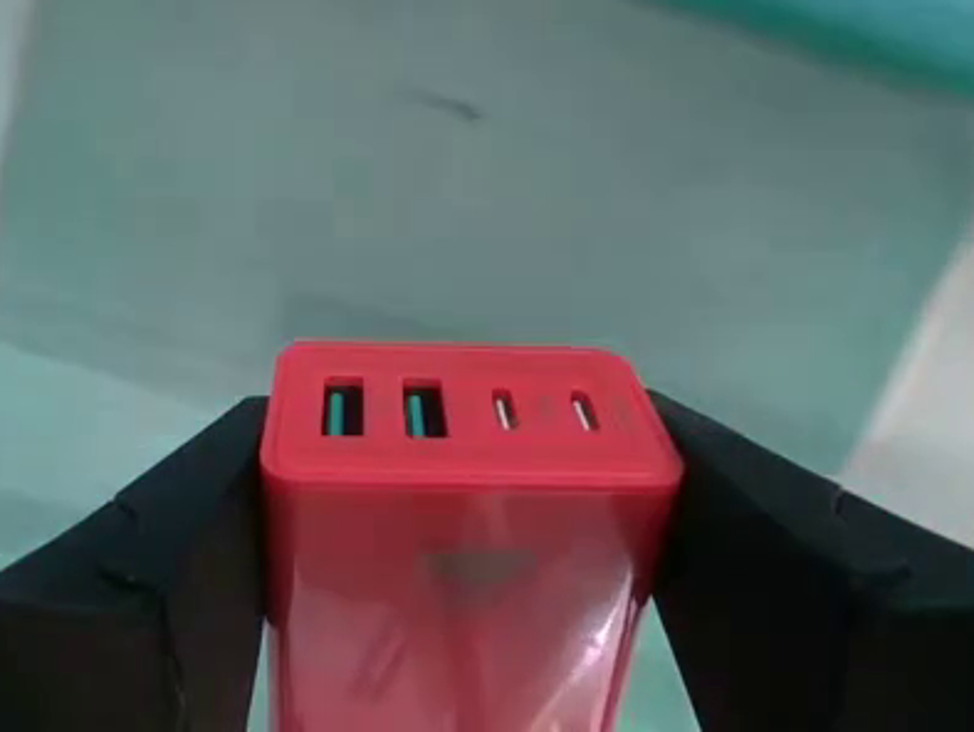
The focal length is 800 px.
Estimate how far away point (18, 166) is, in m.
0.132
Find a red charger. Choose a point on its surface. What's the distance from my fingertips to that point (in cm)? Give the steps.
Where the fingertips would meet: pixel (468, 422), depth ≈ 10.9 cm
Red charger: pixel (475, 463), depth ≈ 8.1 cm
Ahead = object depth − fingertip depth = 8.1 − 10.9 = -2.8 cm
Right of the fingertips ≈ -0.2 cm
Down from the fingertips ≈ -0.1 cm
Distance = √(ahead² + right² + down²) = √((-2.8)² + (-0.2)² + (-0.1)²) = 2.8 cm
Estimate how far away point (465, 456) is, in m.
0.082
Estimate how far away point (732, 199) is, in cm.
13.6
